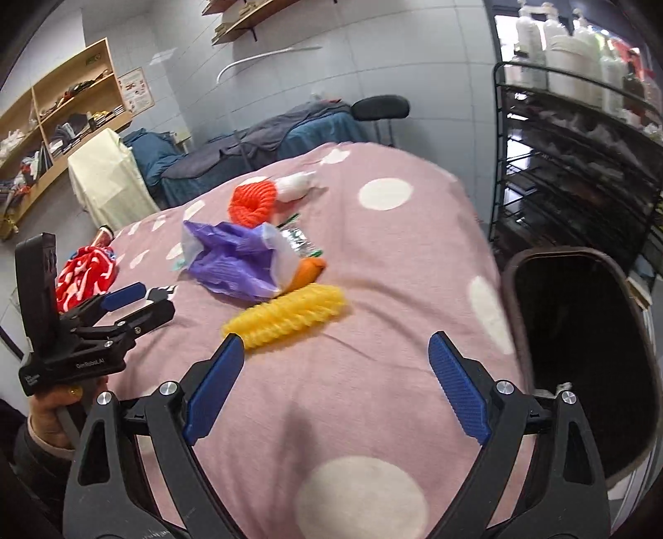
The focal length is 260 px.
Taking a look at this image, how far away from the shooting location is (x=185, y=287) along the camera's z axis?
0.287 meters

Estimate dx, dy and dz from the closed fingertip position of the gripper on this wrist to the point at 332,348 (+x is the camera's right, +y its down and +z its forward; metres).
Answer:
(-0.003, 0.017, 0.036)

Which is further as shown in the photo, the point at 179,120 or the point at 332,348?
the point at 179,120

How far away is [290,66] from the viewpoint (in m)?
1.217

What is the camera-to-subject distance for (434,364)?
0.105m

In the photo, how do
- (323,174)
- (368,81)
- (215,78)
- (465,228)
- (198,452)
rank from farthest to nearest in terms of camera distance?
(215,78) > (368,81) > (323,174) > (465,228) > (198,452)

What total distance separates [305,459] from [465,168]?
137.1 cm

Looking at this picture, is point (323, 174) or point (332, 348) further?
point (323, 174)

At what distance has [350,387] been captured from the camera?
0.139 m

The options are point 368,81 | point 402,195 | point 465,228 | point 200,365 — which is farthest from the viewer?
point 368,81

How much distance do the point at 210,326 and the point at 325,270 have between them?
133 millimetres

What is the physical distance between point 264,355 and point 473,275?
0.587ft

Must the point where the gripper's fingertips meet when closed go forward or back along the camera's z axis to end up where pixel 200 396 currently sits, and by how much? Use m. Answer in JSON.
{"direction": "back", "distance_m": 0.062}

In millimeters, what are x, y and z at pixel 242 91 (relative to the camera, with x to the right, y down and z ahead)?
(-737, -1384, 1554)

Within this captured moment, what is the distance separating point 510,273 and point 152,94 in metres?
3.397

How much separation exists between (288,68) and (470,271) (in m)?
1.690

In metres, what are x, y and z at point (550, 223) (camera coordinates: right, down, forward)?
(0.572, -0.117, 0.493)

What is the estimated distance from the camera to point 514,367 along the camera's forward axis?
0.143 meters

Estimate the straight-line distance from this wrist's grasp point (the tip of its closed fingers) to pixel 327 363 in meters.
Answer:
0.037

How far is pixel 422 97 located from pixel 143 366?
54.25 inches

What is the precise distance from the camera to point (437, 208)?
0.259m

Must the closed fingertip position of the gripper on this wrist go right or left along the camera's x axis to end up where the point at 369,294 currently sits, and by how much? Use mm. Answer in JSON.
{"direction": "right", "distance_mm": 25}

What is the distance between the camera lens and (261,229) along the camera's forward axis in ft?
0.737

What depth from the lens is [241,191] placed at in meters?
0.335

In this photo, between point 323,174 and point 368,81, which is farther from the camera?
point 368,81

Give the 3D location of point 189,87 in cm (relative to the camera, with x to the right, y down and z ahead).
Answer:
(-152.0, -185.7, 180.7)

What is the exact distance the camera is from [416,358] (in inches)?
5.67
